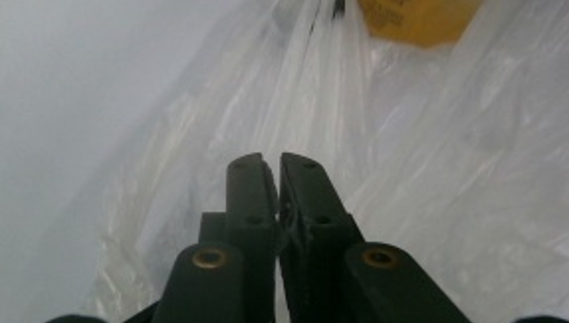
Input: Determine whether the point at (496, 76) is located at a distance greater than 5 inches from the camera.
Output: Yes.
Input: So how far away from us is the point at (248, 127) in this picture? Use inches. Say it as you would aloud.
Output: Seven inches.
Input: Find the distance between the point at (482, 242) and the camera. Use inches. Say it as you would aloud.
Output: Six inches.
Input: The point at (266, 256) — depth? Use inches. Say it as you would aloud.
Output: Three inches.
